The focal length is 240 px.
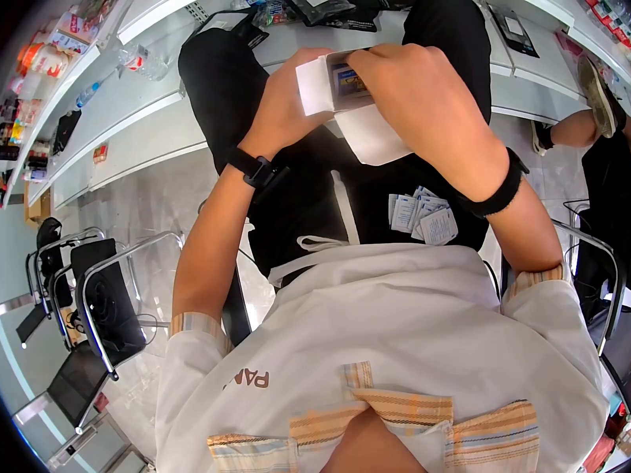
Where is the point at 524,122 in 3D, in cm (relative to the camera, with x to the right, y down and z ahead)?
(108.7, -60.6, 80.8)

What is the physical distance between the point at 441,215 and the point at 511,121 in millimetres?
1113

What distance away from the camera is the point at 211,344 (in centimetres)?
24.4

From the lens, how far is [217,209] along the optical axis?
26.5 cm

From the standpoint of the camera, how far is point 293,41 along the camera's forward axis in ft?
1.531

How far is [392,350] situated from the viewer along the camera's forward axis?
0.201 meters

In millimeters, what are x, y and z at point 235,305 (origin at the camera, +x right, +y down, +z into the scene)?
(-126, 106, 352)

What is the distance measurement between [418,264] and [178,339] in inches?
12.40

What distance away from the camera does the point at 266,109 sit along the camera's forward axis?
0.235 meters

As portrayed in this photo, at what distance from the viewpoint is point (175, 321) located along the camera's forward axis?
10.15 inches

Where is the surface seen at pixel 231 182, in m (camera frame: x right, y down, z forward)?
(-0.097, -0.062, 0.262)

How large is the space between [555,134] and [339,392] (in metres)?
1.440

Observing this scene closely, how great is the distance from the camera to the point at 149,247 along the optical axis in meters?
1.180

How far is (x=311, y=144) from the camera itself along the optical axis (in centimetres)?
33.2

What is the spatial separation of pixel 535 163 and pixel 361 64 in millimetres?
1342

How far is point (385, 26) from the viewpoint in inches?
16.63

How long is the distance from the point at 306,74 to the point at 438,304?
26.8 centimetres

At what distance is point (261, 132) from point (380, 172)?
0.164m
